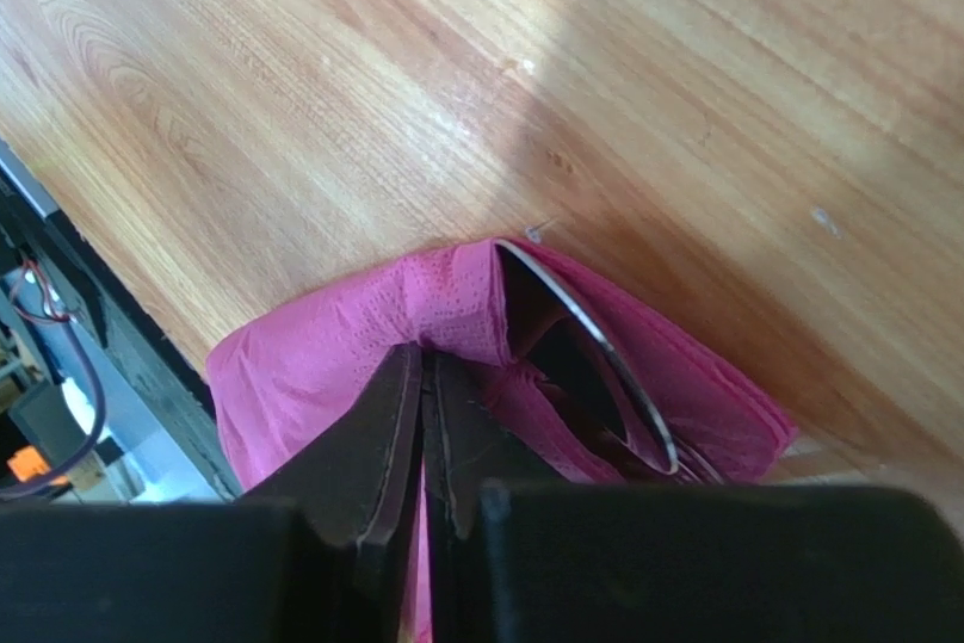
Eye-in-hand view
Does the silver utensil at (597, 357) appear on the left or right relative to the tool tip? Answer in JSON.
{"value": "right"}
